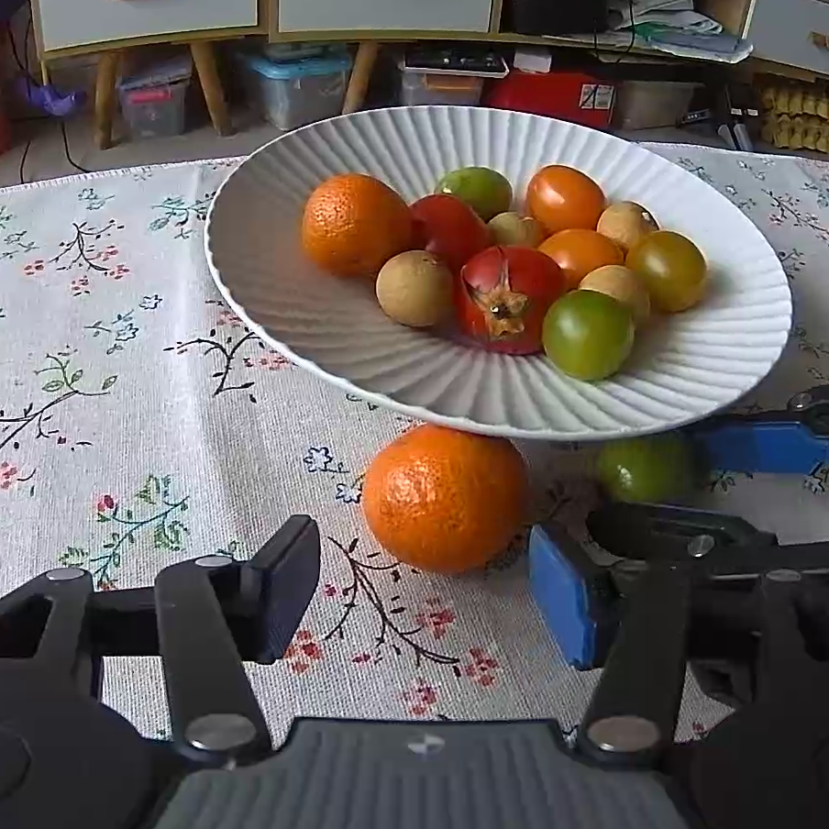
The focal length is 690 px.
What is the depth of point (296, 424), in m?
0.213
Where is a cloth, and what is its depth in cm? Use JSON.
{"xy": [39, 388], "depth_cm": 21.4}
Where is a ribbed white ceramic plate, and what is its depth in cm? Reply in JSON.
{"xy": [691, 363], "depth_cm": 20.1}
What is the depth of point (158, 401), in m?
0.214
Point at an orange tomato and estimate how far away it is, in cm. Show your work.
Location: (564, 197)
Edges: (527, 202), (602, 194)
Size in pixels = sqrt((602 - 527)^2 + (202 - 194)^2) = 75 px
Actual size ≈ 3.0 cm
Depth = focal length * actual size / size in pixels = 690 * 3.0 / 75 = 27.6 cm
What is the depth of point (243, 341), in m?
0.235
